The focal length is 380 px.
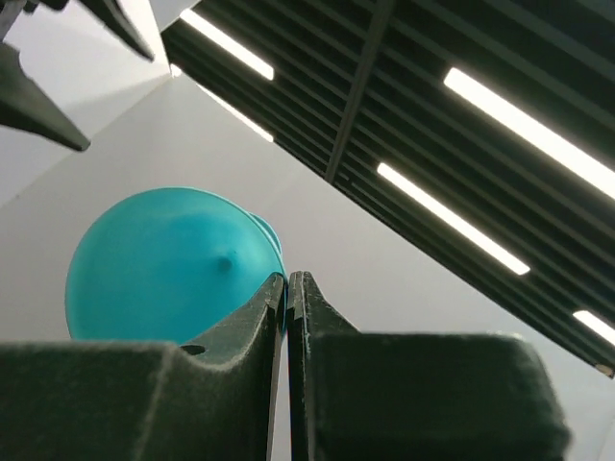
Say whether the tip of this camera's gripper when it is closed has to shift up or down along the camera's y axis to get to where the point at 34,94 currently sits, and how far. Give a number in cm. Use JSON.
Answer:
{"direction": "up", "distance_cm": 10.8}

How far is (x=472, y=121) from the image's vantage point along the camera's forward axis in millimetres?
1859

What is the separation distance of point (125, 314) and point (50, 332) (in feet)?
2.276

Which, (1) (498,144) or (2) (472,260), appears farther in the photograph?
(2) (472,260)

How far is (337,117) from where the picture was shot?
96.76 inches

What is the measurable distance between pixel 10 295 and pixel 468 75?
5.857ft

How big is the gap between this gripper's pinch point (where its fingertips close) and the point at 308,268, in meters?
0.629

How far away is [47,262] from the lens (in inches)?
28.26

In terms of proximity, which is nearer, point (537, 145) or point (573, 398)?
point (573, 398)

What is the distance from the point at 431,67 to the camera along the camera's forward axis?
5.797 feet

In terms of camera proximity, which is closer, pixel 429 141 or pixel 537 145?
pixel 537 145

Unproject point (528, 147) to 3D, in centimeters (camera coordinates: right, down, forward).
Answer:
(104.0, -40.8, 176.5)

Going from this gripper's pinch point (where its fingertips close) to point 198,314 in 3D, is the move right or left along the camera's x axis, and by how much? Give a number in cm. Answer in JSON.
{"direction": "left", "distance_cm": 3.3}

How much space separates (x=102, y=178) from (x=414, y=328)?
0.713 metres

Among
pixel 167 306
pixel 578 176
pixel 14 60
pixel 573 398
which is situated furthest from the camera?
pixel 578 176

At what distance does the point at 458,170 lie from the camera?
2095 millimetres

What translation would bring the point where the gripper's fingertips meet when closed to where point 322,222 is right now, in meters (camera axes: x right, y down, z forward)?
(0.038, -0.042, 0.667)

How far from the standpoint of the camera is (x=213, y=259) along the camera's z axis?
5.65 inches

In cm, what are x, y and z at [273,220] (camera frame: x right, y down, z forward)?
(-7.4, -2.9, 80.6)

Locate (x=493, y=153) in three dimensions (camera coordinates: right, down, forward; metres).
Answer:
(0.905, -0.396, 1.836)

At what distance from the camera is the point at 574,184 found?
1.788 metres

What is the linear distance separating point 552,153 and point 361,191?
1.354 m

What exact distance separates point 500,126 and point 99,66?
169.1 cm

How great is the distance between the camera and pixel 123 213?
132 mm

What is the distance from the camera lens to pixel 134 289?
0.135m

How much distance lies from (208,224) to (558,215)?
2196mm

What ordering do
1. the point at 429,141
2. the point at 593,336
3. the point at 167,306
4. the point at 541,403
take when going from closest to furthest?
the point at 541,403 < the point at 167,306 < the point at 429,141 < the point at 593,336
